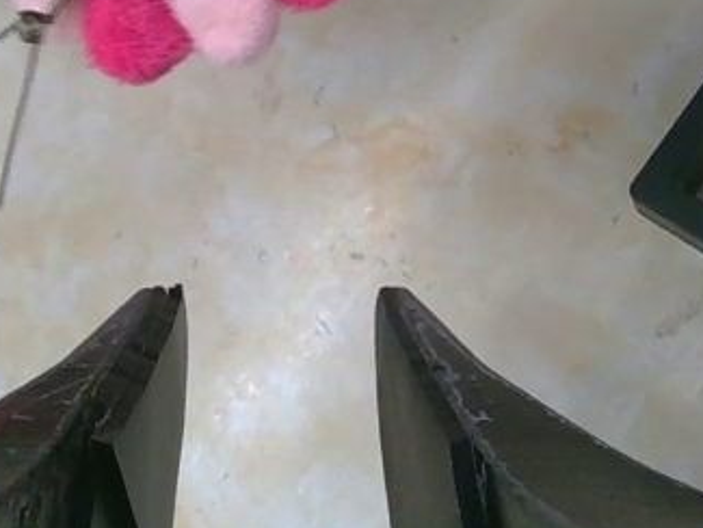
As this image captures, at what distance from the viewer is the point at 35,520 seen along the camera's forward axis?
6.6cm

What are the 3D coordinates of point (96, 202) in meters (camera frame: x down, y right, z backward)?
(-0.019, -0.080, -0.287)

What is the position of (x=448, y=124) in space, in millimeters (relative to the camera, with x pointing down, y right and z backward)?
(-35, 24, -236)

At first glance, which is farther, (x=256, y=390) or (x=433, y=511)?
(x=256, y=390)

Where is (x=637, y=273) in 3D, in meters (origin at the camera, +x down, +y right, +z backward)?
(0.002, 0.062, -0.209)

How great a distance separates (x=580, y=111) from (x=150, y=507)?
0.489ft

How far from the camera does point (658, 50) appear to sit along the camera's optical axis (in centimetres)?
21.5

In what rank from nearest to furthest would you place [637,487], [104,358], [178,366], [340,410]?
1. [637,487]
2. [104,358]
3. [178,366]
4. [340,410]

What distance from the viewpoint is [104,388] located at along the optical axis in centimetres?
10.0

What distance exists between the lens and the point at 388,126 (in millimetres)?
244

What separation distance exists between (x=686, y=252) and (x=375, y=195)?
0.253ft

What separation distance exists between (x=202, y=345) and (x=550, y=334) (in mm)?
97

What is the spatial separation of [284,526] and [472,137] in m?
0.107

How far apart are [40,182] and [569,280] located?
175mm

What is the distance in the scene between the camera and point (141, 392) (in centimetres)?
10.2

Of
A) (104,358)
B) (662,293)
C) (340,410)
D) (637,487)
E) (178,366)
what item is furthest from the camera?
(340,410)

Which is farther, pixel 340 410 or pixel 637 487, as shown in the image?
pixel 340 410

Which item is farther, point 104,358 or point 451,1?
point 451,1

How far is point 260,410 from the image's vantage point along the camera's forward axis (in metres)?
0.247

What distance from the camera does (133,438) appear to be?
3.87 inches

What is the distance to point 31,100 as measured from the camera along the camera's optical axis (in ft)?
1.010

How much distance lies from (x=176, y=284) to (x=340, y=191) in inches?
2.24

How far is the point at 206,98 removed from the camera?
27.3 centimetres
